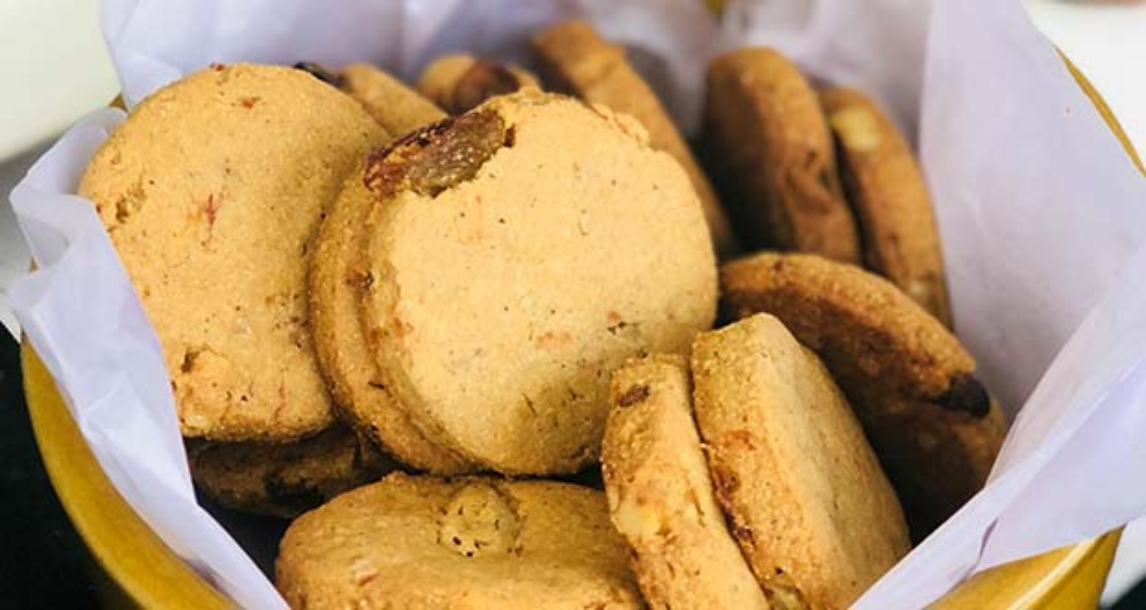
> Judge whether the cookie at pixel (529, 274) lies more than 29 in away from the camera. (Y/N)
N
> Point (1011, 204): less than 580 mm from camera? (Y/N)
Y
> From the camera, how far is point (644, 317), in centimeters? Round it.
31
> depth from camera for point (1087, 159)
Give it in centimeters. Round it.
32
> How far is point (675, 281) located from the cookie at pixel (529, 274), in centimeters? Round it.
3
